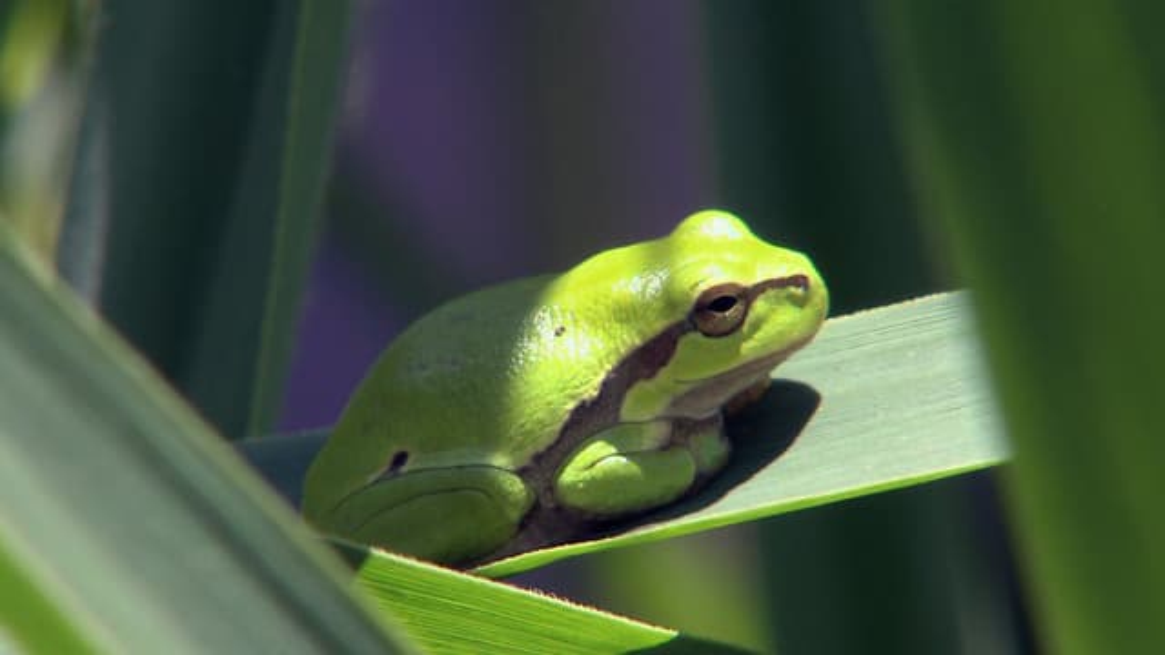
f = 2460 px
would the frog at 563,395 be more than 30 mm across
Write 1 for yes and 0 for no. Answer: 0
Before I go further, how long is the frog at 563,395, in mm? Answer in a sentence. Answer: I'd put the frog at 563,395 at 40 mm.
